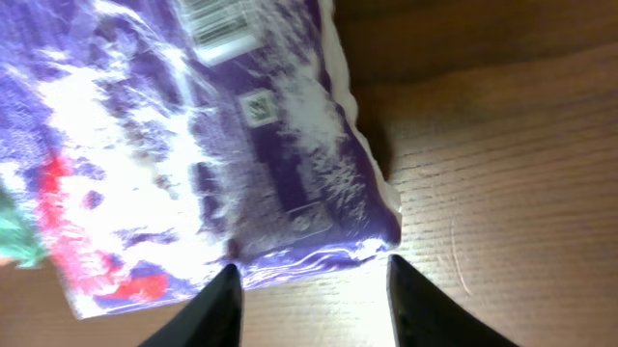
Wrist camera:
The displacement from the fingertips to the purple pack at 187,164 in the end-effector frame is 1.3 inches left, 1.5 inches up and 0.2 inches forward.
